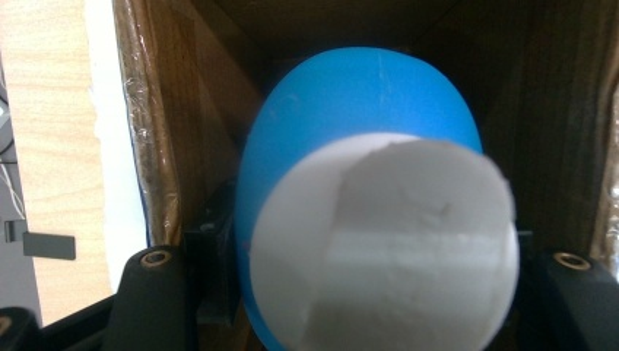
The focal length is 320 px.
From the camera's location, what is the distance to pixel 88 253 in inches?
10.50

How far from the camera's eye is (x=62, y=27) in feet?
0.774

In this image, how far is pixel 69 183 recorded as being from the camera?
257 mm

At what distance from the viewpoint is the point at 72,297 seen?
0.274 m

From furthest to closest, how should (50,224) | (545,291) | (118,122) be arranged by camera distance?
(50,224) > (118,122) > (545,291)

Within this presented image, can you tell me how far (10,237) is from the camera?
0.275m

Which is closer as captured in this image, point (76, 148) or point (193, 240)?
point (193, 240)

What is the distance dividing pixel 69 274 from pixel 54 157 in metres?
0.101

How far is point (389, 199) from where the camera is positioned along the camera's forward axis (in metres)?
0.060

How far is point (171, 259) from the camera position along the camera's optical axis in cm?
6.9

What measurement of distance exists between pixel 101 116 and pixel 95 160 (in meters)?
0.042

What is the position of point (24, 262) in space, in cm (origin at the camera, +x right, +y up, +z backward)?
(-25.0, -7.5, -27.5)

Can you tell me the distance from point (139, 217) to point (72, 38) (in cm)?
14.4

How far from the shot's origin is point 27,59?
24.1 cm

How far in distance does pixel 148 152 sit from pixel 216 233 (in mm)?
24

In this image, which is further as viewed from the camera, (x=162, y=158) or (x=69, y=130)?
(x=69, y=130)

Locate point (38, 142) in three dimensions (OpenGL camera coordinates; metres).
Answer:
(-0.218, 0.027, -0.252)

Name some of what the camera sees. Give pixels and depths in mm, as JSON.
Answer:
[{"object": "rough white disc", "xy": [383, 244], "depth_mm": 60}]
